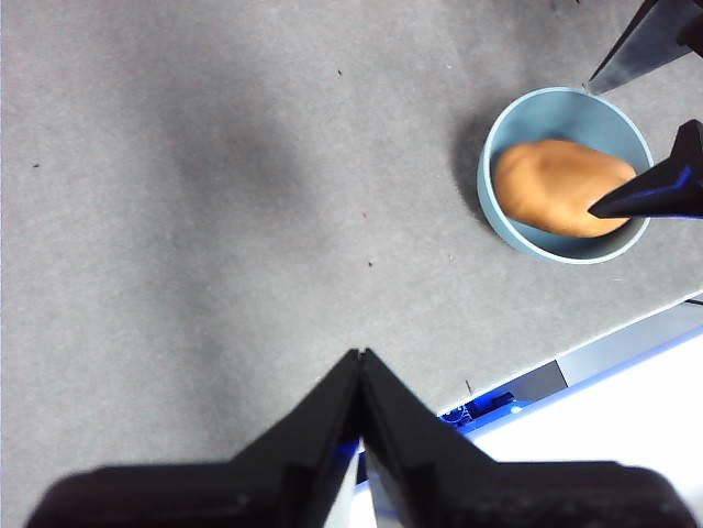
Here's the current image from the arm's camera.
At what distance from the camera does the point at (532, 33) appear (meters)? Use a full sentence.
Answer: The distance from the camera to the point at (532, 33) is 0.403 meters.
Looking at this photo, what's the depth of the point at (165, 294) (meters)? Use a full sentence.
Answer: Measured from the camera, the point at (165, 294) is 0.330 meters away.
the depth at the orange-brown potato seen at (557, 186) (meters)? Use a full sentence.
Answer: Measured from the camera, the orange-brown potato seen at (557, 186) is 0.323 meters away.
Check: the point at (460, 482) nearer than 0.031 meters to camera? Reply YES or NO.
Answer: NO
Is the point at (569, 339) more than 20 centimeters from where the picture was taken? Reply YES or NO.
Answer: YES
